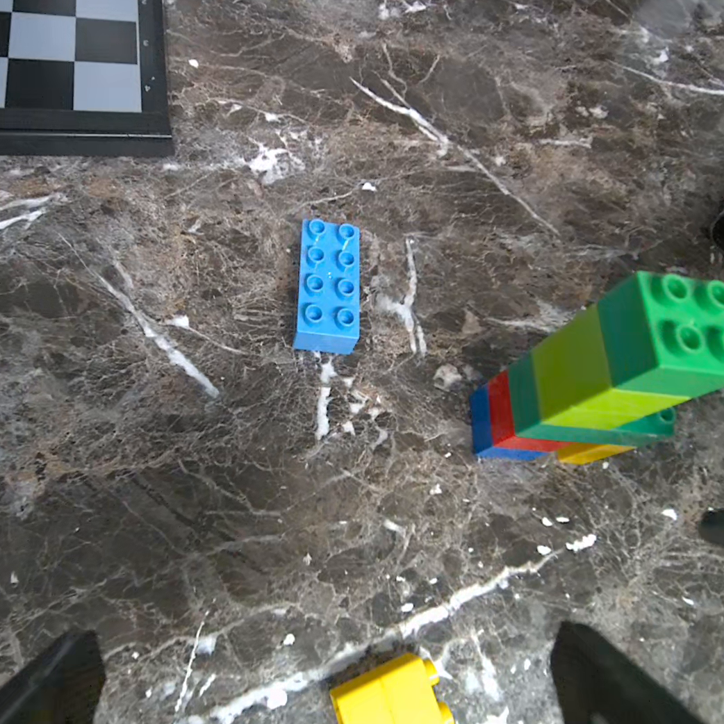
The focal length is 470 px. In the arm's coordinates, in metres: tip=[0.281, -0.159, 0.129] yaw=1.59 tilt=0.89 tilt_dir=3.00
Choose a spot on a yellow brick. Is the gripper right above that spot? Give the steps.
Yellow brick: pixel (394, 721)
Going straight down, the gripper lands at: (268, 619)
Offset right in the picture ~ 0.049 m
Offset up in the picture ~ -0.034 m
Picture right, in the arm's axes = (cos(yaw), sin(yaw)) = (cos(1.59), sin(1.59)) = (-0.019, 1.000)
Picture up, in the arm's axes = (-sin(yaw), cos(yaw)) = (-1.000, -0.019)
Move = offset right * picture right + offset up * picture up = 0.049 * (-0.019, 1.000) + (-0.034) * (-1.000, -0.019) = (0.033, 0.050) m
Goal = tip + move = (0.281, -0.159) + (0.033, 0.050) = (0.314, -0.109) m
Distance to move = sqrt(0.033**2 + 0.050**2) = 0.060 m
Lined up (within 0.02 m)? 0.060 >= 0.02, so no
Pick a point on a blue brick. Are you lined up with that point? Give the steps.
Blue brick: pixel (328, 249)
Going straight down, the gripper lands at: (268, 619)
Offset right in the picture ~ 0.023 m
Offset up in the picture ~ 0.166 m
Picture right, in the arm's axes = (cos(yaw), sin(yaw)) = (cos(1.59), sin(1.59)) = (-0.019, 1.000)
Picture up, in the arm's axes = (-sin(yaw), cos(yaw)) = (-1.000, -0.019)
Move = offset right * picture right + offset up * picture up = 0.023 * (-0.019, 1.000) + 0.166 * (-1.000, -0.019) = (-0.166, 0.020) m
Goal = tip + move = (0.281, -0.159) + (-0.166, 0.020) = (0.115, -0.139) m
Distance to move = sqrt((-0.166)**2 + 0.020**2) = 0.167 m
Lined up (within 0.02 m)? 0.167 >= 0.02, so no
